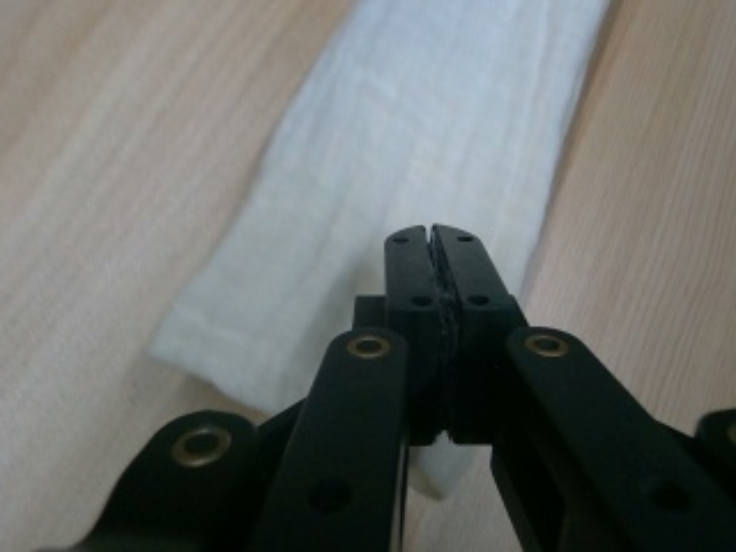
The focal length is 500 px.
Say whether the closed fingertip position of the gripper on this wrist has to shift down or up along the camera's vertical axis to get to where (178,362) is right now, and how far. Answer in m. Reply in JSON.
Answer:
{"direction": "down", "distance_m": 0.018}

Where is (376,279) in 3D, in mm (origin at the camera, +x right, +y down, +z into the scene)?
(2, 1, 128)

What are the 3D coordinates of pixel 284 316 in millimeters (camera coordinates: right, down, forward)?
(-20, 10, 123)

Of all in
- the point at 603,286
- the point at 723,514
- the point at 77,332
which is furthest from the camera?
the point at 603,286

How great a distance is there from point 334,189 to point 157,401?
6.7cm

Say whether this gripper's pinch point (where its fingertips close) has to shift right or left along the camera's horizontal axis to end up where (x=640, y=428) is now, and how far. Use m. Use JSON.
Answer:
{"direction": "right", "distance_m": 0.016}

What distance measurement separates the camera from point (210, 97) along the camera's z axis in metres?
0.139

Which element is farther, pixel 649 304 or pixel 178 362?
pixel 649 304

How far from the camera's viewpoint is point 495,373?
3.20 inches

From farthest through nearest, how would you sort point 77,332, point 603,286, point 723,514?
point 603,286, point 77,332, point 723,514

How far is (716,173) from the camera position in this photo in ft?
0.510

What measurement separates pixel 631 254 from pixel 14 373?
15.9cm

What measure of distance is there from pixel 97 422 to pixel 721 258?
17.4 centimetres

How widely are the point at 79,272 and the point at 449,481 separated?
3.94 inches

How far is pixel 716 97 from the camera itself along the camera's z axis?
166 mm

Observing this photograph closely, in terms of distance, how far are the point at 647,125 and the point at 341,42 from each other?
10.1cm

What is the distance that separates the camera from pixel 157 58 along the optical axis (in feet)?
0.460

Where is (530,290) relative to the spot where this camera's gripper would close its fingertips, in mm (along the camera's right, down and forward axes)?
(29, 2, 23)

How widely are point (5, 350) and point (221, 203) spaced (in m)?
0.057

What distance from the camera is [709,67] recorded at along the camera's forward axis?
0.170m

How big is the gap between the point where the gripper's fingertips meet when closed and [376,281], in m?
0.022

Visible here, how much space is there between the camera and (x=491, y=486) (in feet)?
0.385

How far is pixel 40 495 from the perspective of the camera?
0.105m

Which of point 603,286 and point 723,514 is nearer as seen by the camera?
point 723,514

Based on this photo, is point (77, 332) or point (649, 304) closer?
point (77, 332)

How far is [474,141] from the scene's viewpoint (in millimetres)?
146

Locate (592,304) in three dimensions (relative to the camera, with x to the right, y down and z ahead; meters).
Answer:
(0.062, 0.008, 0.135)
